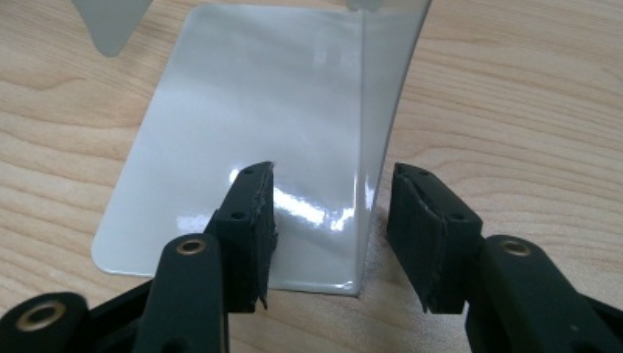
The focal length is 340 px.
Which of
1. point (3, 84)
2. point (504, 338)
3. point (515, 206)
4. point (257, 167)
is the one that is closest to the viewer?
point (504, 338)

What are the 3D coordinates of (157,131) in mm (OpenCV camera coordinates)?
(-61, -18, 132)

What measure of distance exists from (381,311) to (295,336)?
26 millimetres

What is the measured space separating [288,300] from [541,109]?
12.4 centimetres

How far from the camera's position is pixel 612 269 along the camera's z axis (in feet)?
0.34

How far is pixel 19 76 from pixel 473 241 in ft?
0.62

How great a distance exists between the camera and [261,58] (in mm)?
153

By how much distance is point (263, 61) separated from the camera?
15.1 centimetres

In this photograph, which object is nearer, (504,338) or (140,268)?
(504,338)

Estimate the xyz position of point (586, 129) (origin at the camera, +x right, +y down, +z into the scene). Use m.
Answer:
(0.106, -0.018, 0.132)

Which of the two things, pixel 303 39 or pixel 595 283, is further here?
pixel 303 39

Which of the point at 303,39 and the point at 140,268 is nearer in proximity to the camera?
the point at 140,268

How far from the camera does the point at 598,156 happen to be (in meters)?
0.13

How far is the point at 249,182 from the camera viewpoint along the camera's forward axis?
84 mm

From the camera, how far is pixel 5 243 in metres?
0.11

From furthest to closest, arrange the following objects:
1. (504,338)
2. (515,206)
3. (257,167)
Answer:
(515,206) → (257,167) → (504,338)

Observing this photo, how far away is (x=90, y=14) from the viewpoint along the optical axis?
0.15 meters

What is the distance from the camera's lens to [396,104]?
0.14 m

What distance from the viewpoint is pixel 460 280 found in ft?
0.23

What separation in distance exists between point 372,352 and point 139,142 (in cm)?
11.0

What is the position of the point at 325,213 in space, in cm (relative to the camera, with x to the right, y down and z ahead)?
(0.5, 1.3, 11.4)
